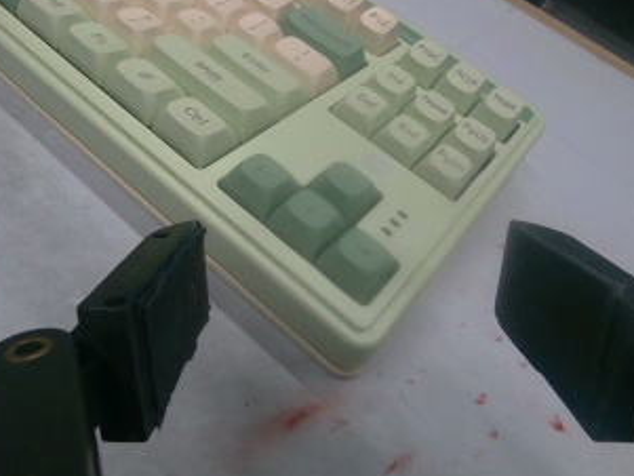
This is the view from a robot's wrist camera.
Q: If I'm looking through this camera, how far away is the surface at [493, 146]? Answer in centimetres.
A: The surface at [493, 146] sits 17.5 centimetres from the camera.
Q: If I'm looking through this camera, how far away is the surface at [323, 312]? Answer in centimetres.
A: The surface at [323, 312] sits 12.4 centimetres from the camera.
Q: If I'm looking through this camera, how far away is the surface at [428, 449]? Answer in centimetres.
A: The surface at [428, 449] sits 12.9 centimetres from the camera.
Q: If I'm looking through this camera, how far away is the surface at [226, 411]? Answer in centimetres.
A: The surface at [226, 411] sits 12.0 centimetres from the camera.
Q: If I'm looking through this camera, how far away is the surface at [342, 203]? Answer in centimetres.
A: The surface at [342, 203] sits 13.8 centimetres from the camera.
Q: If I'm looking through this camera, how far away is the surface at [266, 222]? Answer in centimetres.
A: The surface at [266, 222] sits 13.3 centimetres from the camera.
